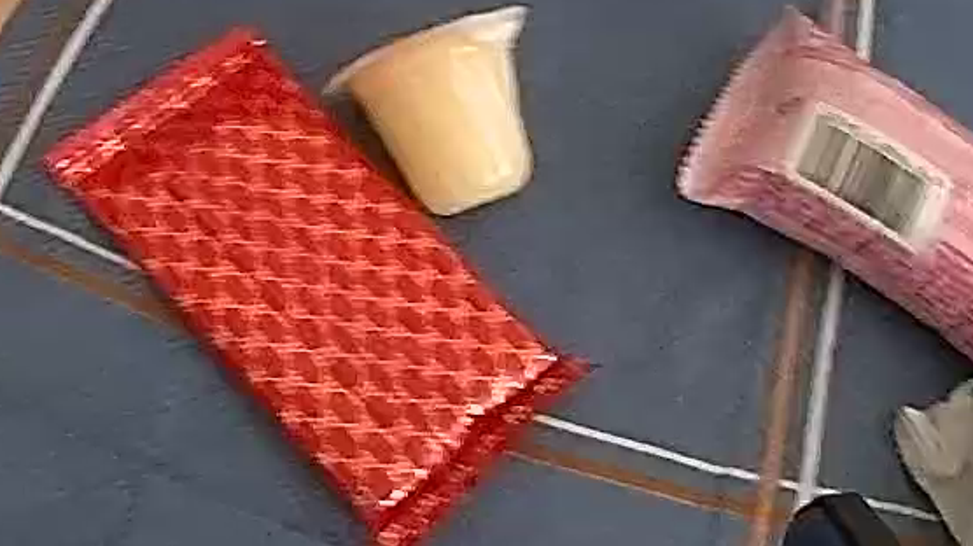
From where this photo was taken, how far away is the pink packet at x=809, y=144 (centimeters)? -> 22.9 cm
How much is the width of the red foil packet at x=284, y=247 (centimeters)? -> 5.5 cm
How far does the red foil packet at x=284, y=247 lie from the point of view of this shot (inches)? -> 9.2 in
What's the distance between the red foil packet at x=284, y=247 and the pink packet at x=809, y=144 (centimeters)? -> 12.2 cm
